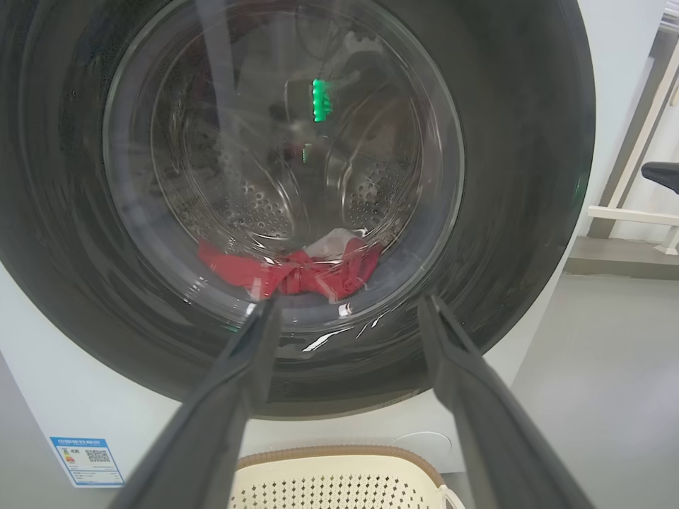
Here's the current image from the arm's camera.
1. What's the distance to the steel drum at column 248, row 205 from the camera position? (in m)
I'd say 0.388 m.
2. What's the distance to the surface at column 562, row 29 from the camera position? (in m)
I'd say 0.221 m.
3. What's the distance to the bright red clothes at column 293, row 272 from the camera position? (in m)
I'd say 0.418 m.
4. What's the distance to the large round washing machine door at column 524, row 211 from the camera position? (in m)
I'd say 0.294 m.
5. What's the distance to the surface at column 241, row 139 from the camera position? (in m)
I'd say 0.348 m.
